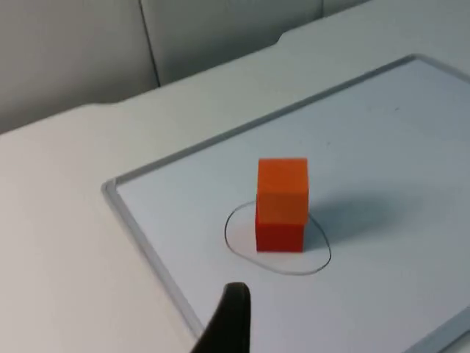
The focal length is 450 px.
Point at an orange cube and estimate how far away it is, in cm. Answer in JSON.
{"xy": [283, 176], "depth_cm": 43.6}
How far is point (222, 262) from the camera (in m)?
0.489
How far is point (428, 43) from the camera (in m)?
0.832
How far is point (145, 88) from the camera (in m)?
0.849
